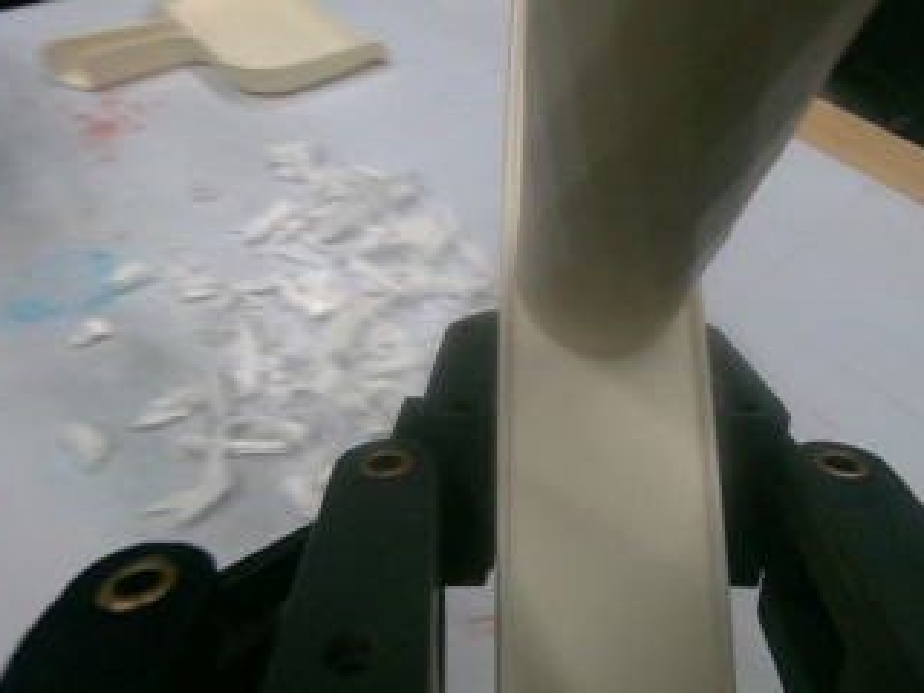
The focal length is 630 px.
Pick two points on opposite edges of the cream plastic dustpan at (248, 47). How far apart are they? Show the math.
Actual size ≈ 20.3 cm
Endpoints: (47, 47), (382, 47)
Size in pixels = 382 - 47 = 335 px
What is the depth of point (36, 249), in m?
0.304
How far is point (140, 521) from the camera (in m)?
0.225
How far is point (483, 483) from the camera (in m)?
0.078
